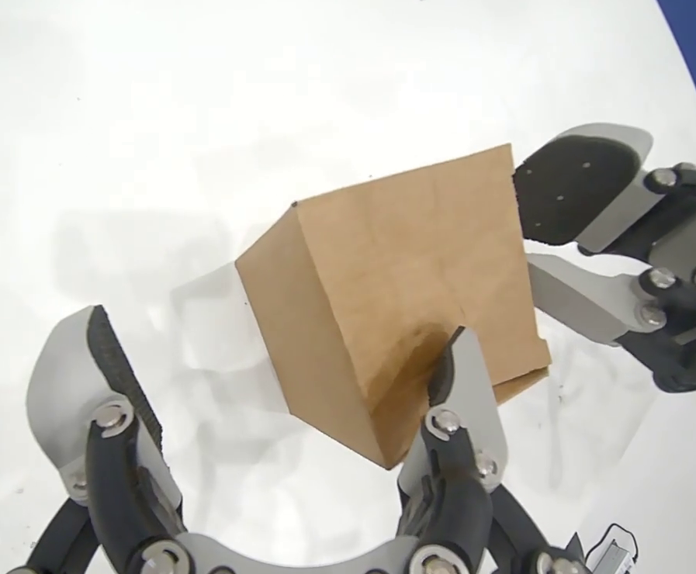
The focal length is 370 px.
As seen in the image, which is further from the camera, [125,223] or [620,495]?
[620,495]

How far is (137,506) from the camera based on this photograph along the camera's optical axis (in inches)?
2.31

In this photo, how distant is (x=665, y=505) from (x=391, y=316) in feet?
7.619

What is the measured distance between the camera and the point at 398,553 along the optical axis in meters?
0.057

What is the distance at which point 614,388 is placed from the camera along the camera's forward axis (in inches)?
11.94

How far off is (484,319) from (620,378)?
0.249m

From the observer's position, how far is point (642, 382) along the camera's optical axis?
0.324 metres

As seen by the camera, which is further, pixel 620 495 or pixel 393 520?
pixel 620 495

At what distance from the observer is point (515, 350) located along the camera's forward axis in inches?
5.53

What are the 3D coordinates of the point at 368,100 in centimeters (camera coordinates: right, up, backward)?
(1.1, 10.3, -21.8)

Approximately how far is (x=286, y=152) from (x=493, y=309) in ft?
0.403

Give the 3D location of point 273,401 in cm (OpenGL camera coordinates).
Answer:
(-3.5, -5.5, -17.2)

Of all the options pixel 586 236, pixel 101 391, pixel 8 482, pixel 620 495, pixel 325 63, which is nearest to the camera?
pixel 101 391

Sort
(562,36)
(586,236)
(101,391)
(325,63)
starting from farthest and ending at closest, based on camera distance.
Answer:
1. (562,36)
2. (325,63)
3. (586,236)
4. (101,391)

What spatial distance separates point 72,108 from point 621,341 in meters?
0.234

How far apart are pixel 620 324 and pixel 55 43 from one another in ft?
0.802

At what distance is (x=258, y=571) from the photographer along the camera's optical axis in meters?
0.053

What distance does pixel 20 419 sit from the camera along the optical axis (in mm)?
121

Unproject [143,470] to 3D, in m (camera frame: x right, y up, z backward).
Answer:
(-0.043, -0.038, -0.069)

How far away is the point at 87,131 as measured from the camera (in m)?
0.146

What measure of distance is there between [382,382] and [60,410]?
8.4 cm

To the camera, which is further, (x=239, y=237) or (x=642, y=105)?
(x=642, y=105)

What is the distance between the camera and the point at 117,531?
0.178 ft
